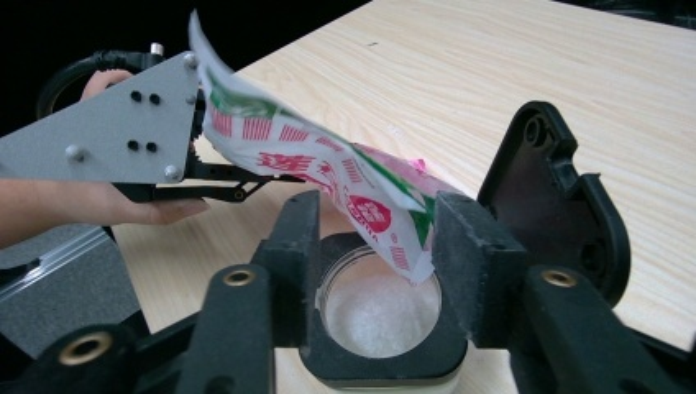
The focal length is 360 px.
Could you estimate how far the black lid near (567, 206) is from the camera? About 4.0 inches
Could you estimate how far the surface at (555, 194) is from the camera? About 4.2 inches
The surface at (151, 130) is how far from the camera? About 6.0 inches
Which of the surface at (583, 69) and the surface at (572, 202) is at the front, depth-wise? The surface at (572, 202)
Depth to the surface at (599, 130), please. About 12.4 inches
Give the 3D distance separating the black lid near (567, 206) and the surface at (606, 169). About 9.4 inches
Guess how far the surface at (104, 100) is from the lens. About 5.7 inches
